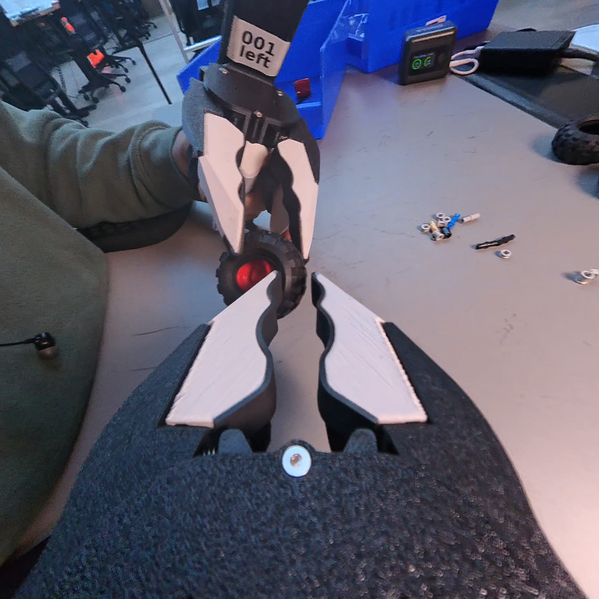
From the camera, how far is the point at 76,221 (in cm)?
30.4

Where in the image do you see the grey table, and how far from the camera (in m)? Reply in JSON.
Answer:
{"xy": [437, 340], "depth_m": 0.189}

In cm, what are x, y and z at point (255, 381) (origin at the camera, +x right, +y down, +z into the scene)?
(-1.3, 2.4, 7.3)

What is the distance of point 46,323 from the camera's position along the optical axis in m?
0.209

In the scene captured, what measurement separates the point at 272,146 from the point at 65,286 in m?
0.233

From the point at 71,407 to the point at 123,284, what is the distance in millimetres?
139

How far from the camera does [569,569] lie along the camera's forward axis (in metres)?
0.119

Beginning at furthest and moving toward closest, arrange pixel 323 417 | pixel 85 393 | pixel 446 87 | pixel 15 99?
pixel 15 99 > pixel 446 87 > pixel 85 393 > pixel 323 417

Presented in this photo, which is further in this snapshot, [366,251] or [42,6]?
[42,6]

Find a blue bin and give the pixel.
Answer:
(340, 65)

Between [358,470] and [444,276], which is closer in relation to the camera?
[358,470]

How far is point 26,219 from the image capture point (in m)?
0.230

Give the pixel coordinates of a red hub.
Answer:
(259, 270)

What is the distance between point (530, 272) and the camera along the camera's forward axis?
0.204 metres

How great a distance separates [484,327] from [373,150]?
0.274 metres

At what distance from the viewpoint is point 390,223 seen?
265mm

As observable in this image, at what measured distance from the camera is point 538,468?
0.140 metres

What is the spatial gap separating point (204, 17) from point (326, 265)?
3.303 meters

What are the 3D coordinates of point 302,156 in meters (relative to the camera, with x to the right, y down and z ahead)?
(0.002, -0.107, 0.188)

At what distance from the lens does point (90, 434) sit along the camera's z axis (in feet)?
0.661
